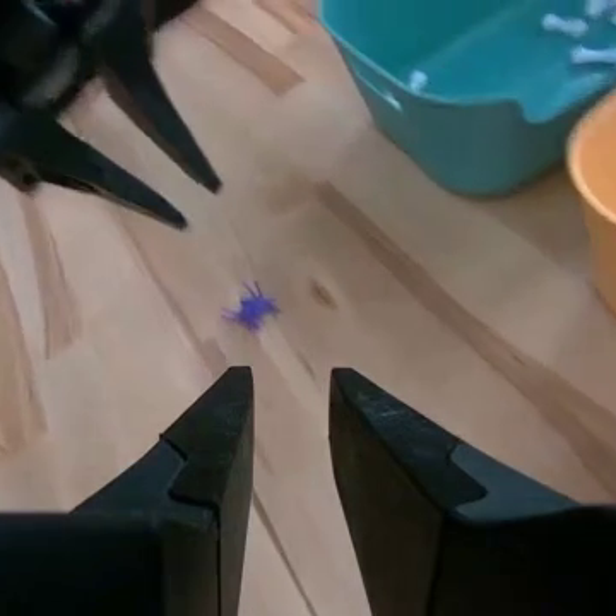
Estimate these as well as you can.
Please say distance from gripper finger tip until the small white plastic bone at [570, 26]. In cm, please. about 32.2 cm
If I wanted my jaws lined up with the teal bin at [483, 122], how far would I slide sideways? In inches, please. right by 3.4 in
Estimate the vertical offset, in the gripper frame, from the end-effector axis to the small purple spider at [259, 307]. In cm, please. down by 5.4 cm
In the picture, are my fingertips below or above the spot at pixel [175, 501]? above
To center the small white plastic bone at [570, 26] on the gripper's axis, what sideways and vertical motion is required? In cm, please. right by 17.2 cm, then up by 9.4 cm
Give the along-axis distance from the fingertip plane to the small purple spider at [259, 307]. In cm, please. about 19.3 cm
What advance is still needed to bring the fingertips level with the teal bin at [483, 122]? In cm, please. about 14.6 cm
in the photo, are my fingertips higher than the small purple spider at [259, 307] no
